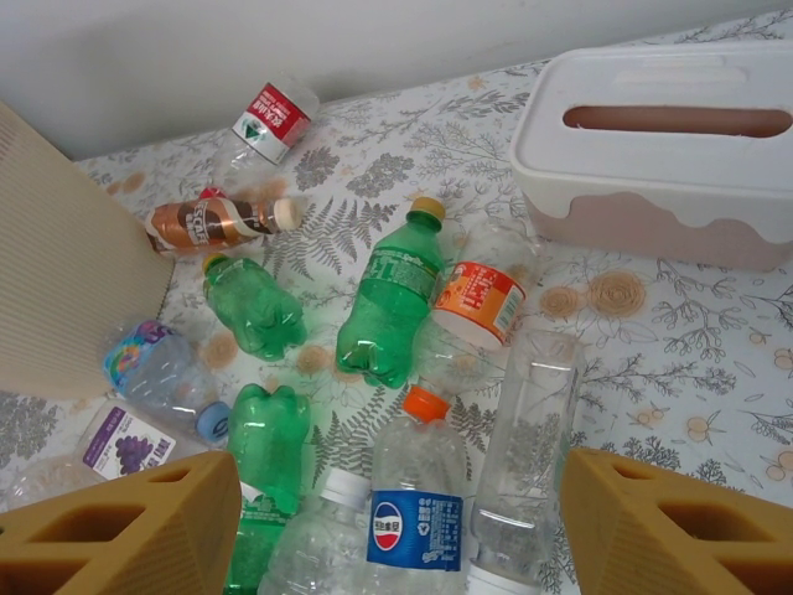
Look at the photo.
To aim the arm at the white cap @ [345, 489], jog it 36 mm left and 185 mm down.
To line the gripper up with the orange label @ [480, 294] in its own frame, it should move 56 mm right and 75 mm down.
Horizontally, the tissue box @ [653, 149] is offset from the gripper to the right.
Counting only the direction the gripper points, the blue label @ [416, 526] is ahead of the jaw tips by 126 mm.
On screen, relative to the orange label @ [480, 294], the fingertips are lower.
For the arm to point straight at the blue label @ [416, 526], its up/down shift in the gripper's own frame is 173 mm down.
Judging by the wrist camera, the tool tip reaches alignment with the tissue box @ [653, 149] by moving up.
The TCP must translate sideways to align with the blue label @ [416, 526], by 11 mm right.
